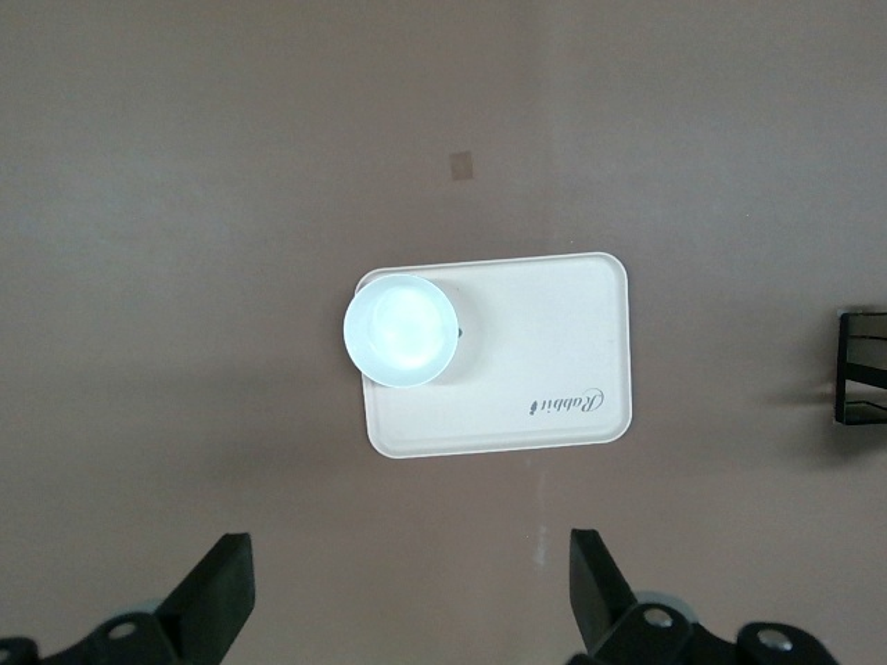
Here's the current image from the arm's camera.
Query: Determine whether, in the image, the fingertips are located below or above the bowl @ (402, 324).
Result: The fingertips appear below the bowl @ (402, 324) in the image.
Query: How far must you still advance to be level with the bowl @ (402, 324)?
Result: Roughly 0.432 metres.
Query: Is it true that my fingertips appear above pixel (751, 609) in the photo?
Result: Yes.
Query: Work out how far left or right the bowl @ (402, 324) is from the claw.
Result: Approximately 0.040 metres left.
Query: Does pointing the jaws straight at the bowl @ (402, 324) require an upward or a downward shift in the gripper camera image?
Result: Up, in its own frame.
